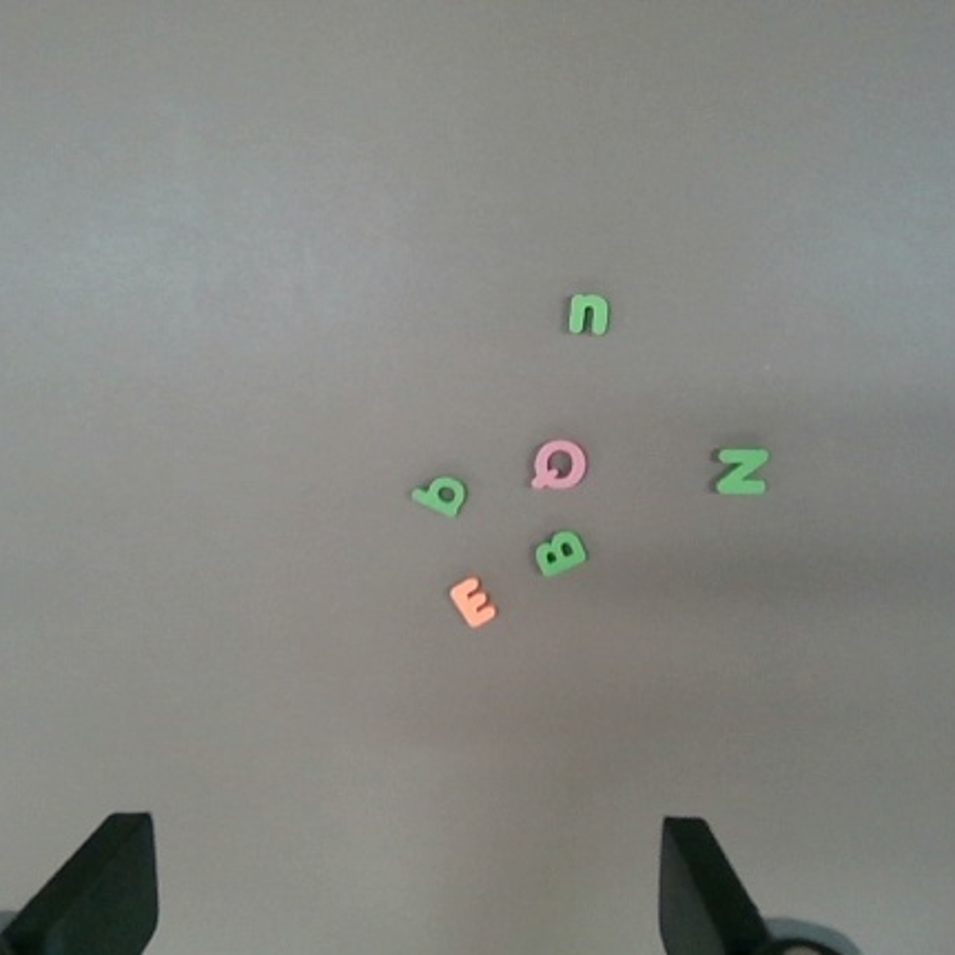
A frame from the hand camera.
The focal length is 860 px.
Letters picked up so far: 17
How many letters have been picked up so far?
So far, 17 letters have been picked up.

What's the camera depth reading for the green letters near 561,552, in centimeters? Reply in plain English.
Depth: 58.6 cm.

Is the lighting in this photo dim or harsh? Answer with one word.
Dim

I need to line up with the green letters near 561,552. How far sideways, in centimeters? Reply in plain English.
About 7.8 cm to the right, I think.

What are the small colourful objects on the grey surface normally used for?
They are toy letters, normally used to help children learn the alphabet and spell words.

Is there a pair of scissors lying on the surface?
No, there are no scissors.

